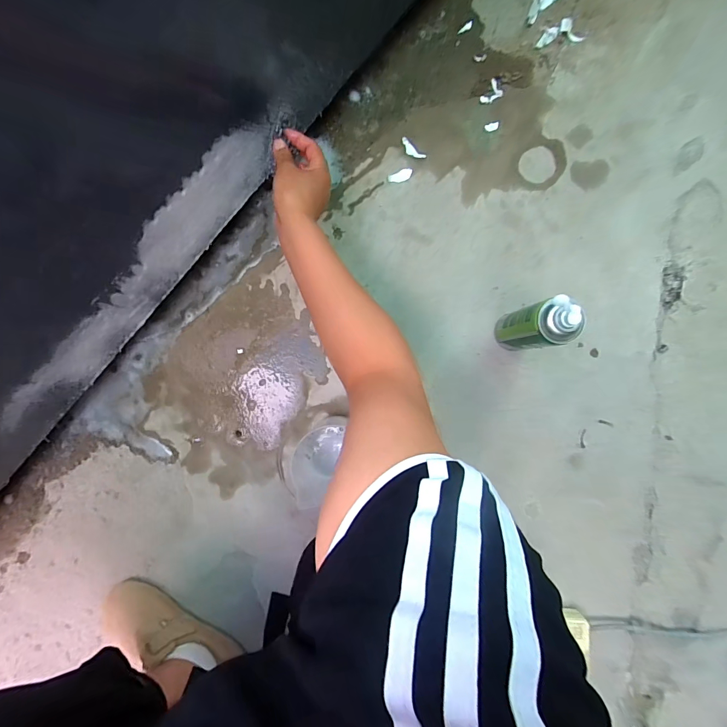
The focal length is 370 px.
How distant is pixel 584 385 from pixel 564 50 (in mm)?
578

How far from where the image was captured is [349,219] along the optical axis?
2.107ft

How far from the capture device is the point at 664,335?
0.633m

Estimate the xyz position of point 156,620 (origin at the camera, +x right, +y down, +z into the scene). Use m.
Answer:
(-0.323, 0.401, 0.579)

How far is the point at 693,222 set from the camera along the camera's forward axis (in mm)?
628

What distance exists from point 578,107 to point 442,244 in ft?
1.116

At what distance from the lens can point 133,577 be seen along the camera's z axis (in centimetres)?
60.6

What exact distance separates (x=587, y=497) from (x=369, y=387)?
20.84 inches

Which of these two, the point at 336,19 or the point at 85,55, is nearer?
the point at 85,55

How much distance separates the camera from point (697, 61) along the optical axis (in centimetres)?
70.5

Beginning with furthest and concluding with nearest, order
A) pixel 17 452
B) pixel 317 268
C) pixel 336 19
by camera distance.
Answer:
pixel 336 19 > pixel 17 452 > pixel 317 268

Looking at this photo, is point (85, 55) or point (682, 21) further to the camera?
point (682, 21)

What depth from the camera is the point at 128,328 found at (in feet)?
1.771

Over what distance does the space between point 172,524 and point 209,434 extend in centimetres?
16.0

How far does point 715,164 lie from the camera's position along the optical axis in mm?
620

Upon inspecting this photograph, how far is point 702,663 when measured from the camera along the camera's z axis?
61.2 centimetres

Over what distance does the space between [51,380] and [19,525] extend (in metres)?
0.325

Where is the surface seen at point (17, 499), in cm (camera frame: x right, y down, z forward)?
(-57.3, 22.5, 61.5)

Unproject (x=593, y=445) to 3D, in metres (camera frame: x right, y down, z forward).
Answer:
(0.391, 0.140, 0.633)

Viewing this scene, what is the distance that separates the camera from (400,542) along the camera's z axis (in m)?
0.184

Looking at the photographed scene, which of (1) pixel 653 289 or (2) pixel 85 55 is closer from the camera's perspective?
(2) pixel 85 55

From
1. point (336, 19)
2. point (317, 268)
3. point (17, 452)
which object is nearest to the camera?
point (317, 268)

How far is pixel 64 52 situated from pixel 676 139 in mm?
948
